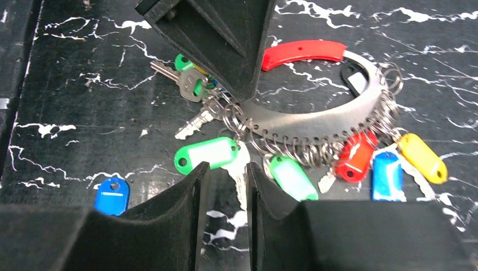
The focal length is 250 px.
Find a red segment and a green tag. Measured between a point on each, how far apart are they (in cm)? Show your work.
Red segment: pixel (357, 152), depth ≈ 19.1 cm
Green tag: pixel (216, 151), depth ≈ 18.5 cm
Difference in the image plane ≈ 11.0 cm
Depth difference = 19.1 - 18.5 = 0.6 cm
Distance = √(difference in the image plane² + depth difference²) = √(11.0² + 0.6²) = 11.0 cm
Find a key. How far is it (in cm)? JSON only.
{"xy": [234, 167], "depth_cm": 18.9}
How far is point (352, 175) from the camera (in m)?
0.19
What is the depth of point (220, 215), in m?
0.18
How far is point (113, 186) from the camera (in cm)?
17.8
